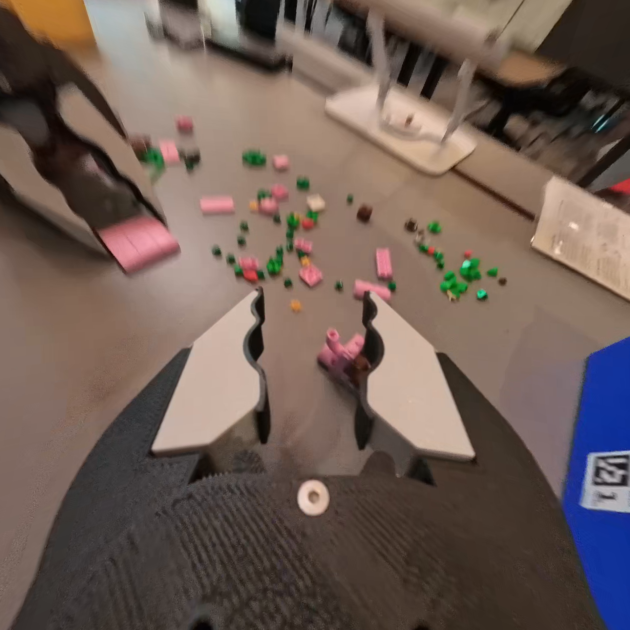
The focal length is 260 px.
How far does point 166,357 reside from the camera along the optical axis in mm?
189

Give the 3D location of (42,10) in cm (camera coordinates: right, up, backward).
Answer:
(-36.1, 40.4, -35.0)

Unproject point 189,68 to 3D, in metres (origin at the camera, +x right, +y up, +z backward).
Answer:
(-0.198, 0.389, -0.417)

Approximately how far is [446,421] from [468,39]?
37.6 cm

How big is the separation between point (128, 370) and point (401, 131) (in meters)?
0.478

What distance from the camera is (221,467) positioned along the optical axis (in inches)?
2.61

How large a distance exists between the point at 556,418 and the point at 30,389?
0.384m

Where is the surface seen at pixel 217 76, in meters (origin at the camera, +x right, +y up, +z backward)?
(-0.155, 0.379, -0.420)

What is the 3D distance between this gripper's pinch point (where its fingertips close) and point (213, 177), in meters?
0.230

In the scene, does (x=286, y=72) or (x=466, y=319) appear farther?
(x=286, y=72)

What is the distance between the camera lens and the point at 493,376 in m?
0.229

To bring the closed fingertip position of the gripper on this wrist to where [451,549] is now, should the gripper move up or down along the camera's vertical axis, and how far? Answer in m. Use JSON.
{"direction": "down", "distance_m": 0.053}

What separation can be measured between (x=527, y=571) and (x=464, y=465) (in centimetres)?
1.9

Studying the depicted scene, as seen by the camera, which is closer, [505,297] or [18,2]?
[505,297]

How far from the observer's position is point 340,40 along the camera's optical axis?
2.396m

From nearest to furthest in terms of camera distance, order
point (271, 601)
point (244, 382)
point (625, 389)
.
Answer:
1. point (271, 601)
2. point (244, 382)
3. point (625, 389)

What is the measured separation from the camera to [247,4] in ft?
1.619

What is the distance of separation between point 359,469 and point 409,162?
0.402 meters

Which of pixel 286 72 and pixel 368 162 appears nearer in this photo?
pixel 368 162

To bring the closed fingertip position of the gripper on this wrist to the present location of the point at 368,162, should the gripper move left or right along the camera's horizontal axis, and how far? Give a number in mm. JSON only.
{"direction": "right", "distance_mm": 74}

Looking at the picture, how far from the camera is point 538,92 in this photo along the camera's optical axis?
57.39 inches

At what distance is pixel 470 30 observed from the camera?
256 mm

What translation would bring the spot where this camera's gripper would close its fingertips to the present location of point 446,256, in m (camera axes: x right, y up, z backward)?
(0.147, 0.051, -0.143)

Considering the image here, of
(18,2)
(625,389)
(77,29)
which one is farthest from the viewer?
(77,29)

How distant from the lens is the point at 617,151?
128.3 centimetres

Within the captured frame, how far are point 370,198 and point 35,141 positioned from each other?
0.309 meters

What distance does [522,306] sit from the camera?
277mm
